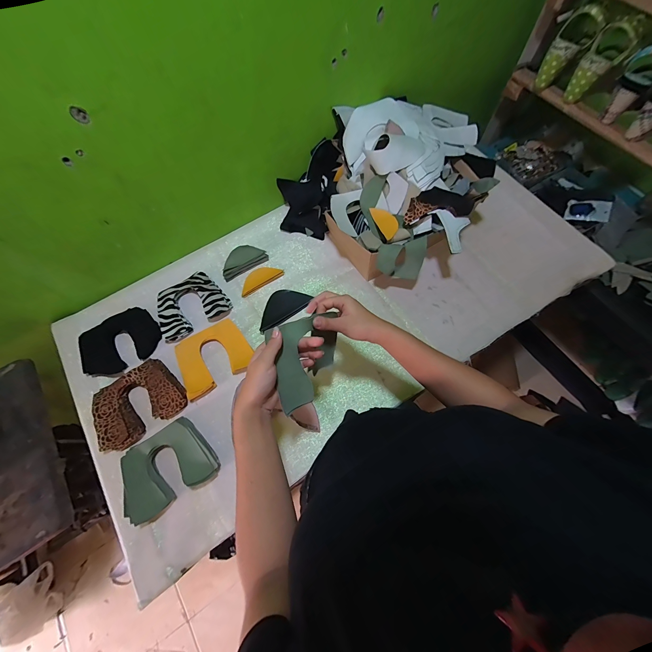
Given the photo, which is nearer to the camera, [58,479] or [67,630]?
[58,479]

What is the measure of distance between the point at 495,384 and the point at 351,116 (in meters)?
0.672

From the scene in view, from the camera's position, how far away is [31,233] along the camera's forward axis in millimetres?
500

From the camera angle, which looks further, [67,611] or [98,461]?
[67,611]

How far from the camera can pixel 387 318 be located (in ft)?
2.160

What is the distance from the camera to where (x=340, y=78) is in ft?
1.944

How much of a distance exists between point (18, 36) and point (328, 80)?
0.483 metres

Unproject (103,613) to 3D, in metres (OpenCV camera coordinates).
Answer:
(-0.846, 1.093, 1.067)

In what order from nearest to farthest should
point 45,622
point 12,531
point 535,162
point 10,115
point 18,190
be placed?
1. point 10,115
2. point 18,190
3. point 12,531
4. point 535,162
5. point 45,622

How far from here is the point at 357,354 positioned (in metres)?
0.623

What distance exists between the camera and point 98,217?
1.789 ft

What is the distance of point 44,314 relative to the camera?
65.2 cm

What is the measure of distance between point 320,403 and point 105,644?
1359mm

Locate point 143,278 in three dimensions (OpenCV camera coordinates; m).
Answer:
(-0.483, -0.125, 0.743)

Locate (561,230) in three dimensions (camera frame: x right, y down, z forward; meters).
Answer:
(0.584, -0.238, 0.696)

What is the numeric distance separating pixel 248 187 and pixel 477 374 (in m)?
0.617

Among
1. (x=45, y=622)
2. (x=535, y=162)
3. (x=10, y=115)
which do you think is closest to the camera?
(x=10, y=115)

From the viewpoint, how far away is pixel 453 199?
0.597 meters

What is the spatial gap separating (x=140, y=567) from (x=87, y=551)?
1042 millimetres

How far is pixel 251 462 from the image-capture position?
0.339 metres

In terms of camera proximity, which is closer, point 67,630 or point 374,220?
point 374,220

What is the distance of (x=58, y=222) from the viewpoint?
510mm

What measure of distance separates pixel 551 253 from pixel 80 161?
994 mm
